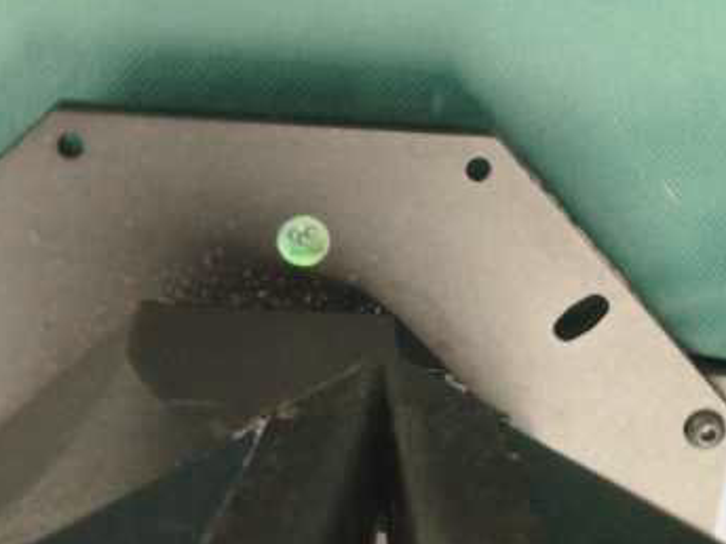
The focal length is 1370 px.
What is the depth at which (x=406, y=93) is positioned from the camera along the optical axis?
0.958ft

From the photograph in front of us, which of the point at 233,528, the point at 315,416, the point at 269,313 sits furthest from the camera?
the point at 269,313

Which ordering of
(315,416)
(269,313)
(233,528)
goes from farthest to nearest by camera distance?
1. (269,313)
2. (315,416)
3. (233,528)

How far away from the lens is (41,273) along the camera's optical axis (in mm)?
278

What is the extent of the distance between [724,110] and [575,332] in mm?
58

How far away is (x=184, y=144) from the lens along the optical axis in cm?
27.0

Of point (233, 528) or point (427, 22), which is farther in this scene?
point (427, 22)

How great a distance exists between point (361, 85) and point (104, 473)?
10.9cm

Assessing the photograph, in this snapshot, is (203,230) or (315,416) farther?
(203,230)

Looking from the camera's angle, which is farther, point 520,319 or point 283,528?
point 520,319

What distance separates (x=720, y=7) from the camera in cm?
28.7

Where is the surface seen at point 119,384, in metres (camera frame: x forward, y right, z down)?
(0.241, -0.043, 0.020)

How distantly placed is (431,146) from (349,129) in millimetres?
17

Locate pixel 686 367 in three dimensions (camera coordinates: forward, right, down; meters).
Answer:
(0.292, 0.069, 0.021)

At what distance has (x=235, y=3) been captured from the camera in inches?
11.16

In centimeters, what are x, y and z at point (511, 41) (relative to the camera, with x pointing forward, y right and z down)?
(28.8, 3.1, -4.8)

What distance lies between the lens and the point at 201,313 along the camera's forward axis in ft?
0.87

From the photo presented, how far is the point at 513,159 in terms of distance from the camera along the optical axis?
0.28 m

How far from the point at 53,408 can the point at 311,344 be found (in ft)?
0.17

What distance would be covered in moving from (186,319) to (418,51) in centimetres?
7.6

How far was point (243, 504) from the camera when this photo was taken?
0.289 ft

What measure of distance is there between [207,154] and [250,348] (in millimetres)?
43

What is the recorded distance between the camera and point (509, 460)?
0.314 ft
